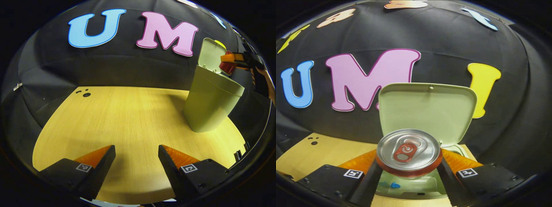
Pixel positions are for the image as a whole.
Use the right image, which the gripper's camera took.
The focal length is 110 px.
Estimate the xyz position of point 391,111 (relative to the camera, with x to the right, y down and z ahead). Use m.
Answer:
(-0.046, 0.018, 0.210)

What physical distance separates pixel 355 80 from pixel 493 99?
1.949ft

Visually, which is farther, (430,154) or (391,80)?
(391,80)

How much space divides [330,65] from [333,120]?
32.8 cm

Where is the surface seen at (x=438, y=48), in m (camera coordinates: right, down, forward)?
(0.084, -0.214, 0.295)

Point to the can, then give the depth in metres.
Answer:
(408, 152), 0.098 metres

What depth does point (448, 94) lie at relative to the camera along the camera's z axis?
0.198 m

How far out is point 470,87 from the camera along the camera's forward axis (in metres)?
0.358

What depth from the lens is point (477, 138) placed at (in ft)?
1.663

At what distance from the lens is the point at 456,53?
29.9 centimetres

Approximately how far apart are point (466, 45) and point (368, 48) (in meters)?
0.344

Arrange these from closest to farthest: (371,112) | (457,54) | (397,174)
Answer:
1. (397,174)
2. (457,54)
3. (371,112)

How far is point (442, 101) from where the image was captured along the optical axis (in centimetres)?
20.4

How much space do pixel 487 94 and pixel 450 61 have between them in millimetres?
230

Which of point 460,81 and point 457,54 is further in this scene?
point 460,81

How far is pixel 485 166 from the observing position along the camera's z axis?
0.060 metres

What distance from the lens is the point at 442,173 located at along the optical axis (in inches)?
3.35

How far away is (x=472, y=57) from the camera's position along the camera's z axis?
0.985ft
